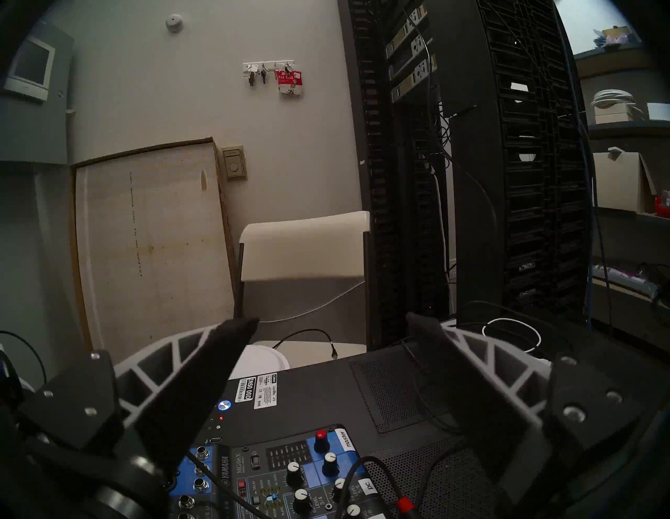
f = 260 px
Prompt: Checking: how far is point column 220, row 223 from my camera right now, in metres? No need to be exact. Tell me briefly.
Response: Point column 220, row 223 has a depth from the camera of 0.93 m.

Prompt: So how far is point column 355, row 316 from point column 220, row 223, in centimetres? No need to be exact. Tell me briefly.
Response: Straight-line distance, point column 355, row 316 to point column 220, row 223: 75 cm.

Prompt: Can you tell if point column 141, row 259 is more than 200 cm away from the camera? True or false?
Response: False.

